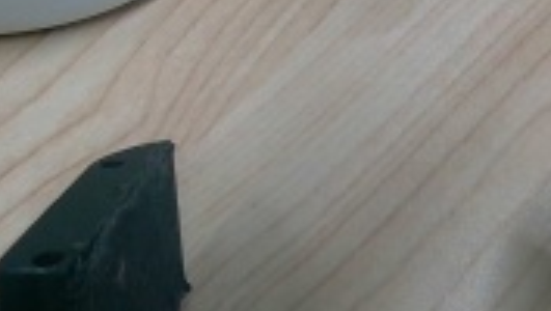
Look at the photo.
What depth does the camera see point (38, 116) at? Give it in cm. Return JSON.
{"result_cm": 12.5}
depth check: point (266, 7) vs point (512, 194), which is farther
Return JSON.
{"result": "point (266, 7)"}
Quick one: depth of point (200, 41)? Give it in cm. Return JSON.
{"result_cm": 13.1}
Depth estimate for point (1, 200), please. Give it in cm. Return JSON.
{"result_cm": 11.7}
Tell me the distance from the camera to point (259, 138). Give it in cm. Return JSON.
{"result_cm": 11.9}
